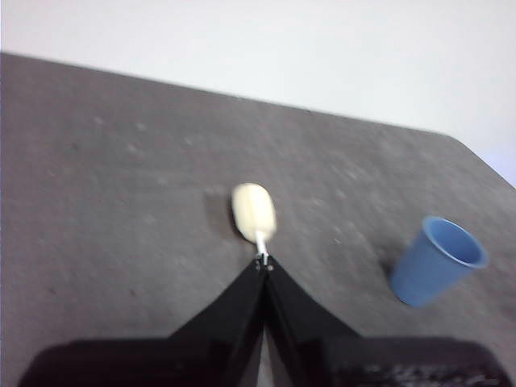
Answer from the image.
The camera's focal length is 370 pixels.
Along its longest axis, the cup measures 122 millimetres.
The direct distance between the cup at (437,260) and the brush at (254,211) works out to 224 millimetres.
